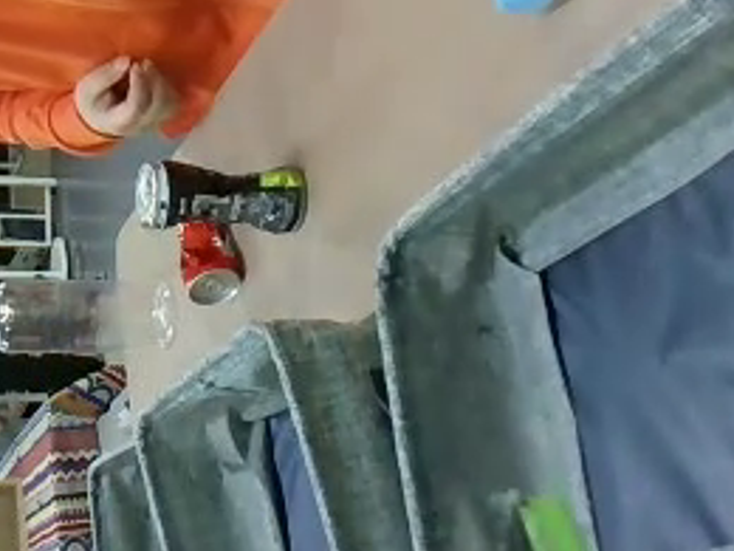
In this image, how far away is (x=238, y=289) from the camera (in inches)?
37.12

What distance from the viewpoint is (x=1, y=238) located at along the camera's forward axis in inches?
208.49

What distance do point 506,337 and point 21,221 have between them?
5.237m

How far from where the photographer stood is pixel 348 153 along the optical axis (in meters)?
0.746

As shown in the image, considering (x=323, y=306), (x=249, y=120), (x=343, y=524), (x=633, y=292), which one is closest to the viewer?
(x=633, y=292)

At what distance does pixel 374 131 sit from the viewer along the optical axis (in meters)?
0.713

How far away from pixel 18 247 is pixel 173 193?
15.945 feet

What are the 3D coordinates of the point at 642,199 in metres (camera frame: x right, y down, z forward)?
(0.132, -0.035, 0.470)

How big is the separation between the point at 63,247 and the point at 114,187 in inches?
40.18

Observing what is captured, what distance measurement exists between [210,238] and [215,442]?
201 millimetres

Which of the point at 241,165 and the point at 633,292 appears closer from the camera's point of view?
the point at 633,292

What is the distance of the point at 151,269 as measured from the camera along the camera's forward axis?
1180 mm

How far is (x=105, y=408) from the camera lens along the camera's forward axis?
2.322 m

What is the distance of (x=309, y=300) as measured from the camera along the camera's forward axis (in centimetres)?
81.3

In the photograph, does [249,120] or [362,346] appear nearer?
[362,346]

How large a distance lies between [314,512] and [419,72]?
35.1cm

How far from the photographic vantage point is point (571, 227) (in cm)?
51.4

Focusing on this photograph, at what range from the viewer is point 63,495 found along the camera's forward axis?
87.41 inches

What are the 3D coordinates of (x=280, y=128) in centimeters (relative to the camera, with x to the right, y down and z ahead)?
(-7.2, -12.5, 85.3)

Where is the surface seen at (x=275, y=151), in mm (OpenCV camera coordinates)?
(-78, -108, 870)

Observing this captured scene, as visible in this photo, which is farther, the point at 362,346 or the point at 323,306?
the point at 323,306

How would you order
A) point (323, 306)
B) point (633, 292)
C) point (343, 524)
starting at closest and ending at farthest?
point (633, 292), point (343, 524), point (323, 306)

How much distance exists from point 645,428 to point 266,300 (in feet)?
1.551
